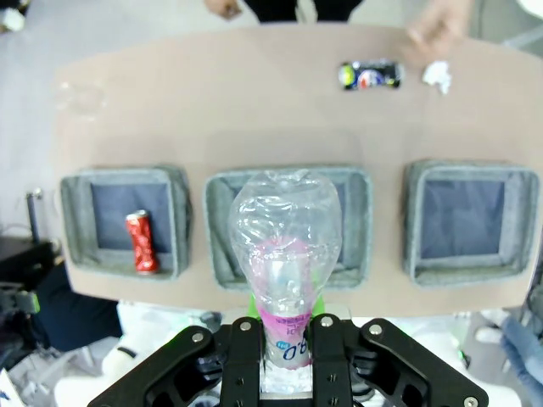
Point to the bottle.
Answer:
[288,242]

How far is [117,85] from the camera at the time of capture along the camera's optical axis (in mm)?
596

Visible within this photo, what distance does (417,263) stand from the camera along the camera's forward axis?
0.577 m

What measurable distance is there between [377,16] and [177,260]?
143.4cm

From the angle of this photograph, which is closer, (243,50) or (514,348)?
(243,50)

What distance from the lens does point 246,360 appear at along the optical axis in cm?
9.3

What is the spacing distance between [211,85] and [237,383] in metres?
0.581

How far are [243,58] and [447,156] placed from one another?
1.443ft

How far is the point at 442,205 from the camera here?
55.1cm

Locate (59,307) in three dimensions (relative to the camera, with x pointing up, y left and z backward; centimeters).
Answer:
(-50.6, 109.8, -131.7)

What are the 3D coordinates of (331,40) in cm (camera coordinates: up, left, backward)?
(32.2, -11.6, -52.3)

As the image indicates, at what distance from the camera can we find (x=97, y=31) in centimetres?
143.4

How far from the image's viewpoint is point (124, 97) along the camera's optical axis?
600mm

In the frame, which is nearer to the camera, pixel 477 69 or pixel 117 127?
pixel 477 69

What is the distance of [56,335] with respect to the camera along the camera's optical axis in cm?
131.0

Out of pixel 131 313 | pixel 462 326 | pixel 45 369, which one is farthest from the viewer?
pixel 45 369

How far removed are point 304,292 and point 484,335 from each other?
1.974m

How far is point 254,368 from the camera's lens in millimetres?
89
